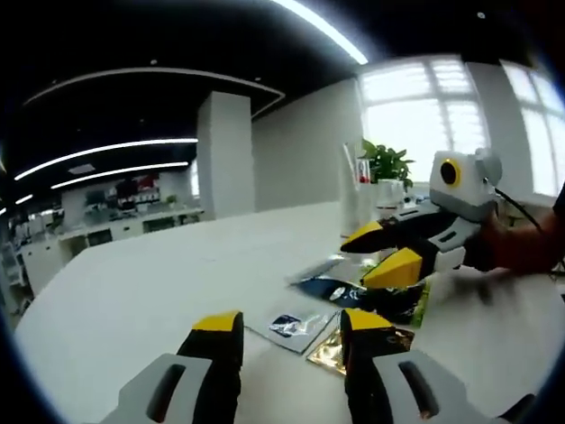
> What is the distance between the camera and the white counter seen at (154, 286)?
About 8.6in.
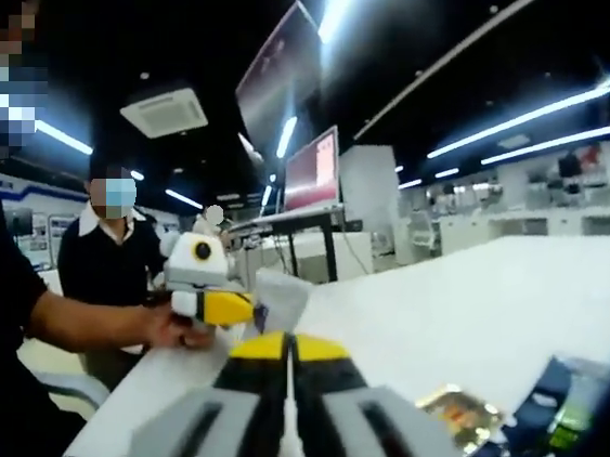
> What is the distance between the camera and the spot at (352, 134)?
About 174.0in.
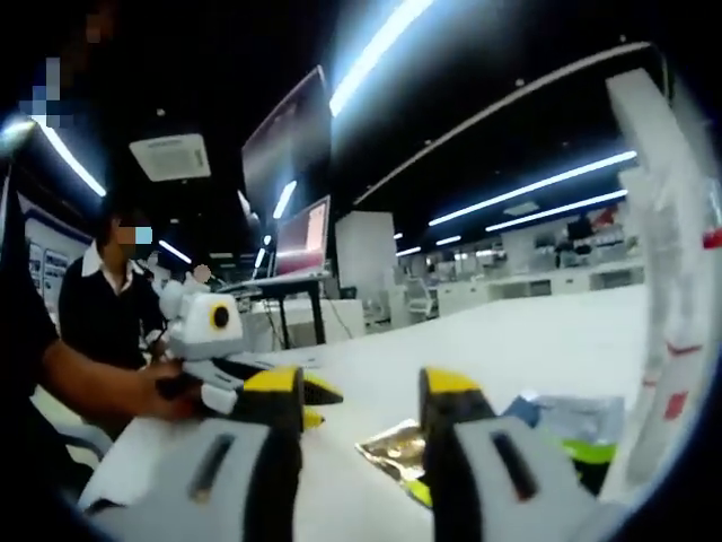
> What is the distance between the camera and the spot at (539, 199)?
About 148.3in.
